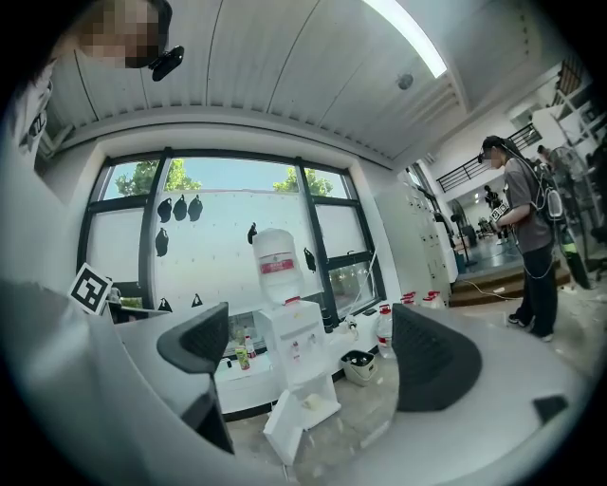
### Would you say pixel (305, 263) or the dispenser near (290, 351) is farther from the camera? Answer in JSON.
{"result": "pixel (305, 263)"}

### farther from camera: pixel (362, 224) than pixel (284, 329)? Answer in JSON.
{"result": true}

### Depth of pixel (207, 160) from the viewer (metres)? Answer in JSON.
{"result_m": 1.48}

